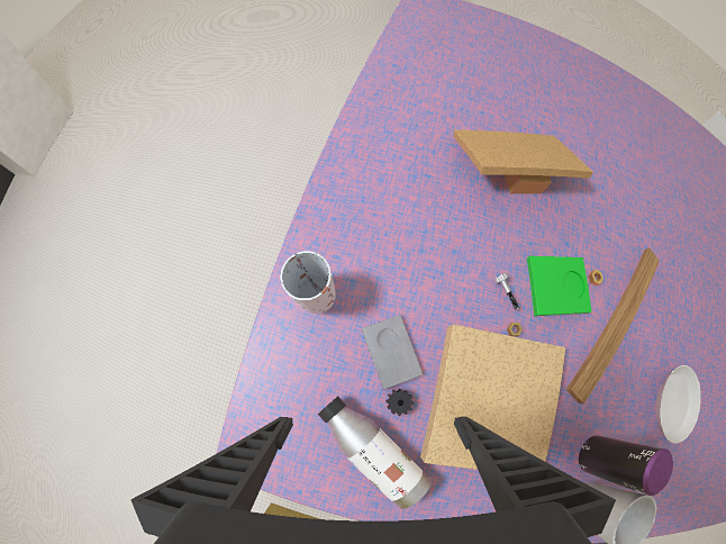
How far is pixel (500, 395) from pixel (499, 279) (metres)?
0.137 m
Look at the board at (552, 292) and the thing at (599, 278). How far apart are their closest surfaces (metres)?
0.011 m
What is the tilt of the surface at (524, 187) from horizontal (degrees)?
88 deg
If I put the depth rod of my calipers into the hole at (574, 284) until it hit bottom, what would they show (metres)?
0.005 m
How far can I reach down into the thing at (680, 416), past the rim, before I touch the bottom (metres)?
0.020 m
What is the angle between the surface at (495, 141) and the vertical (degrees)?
63 deg
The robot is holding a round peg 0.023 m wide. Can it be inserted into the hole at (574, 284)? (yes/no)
yes
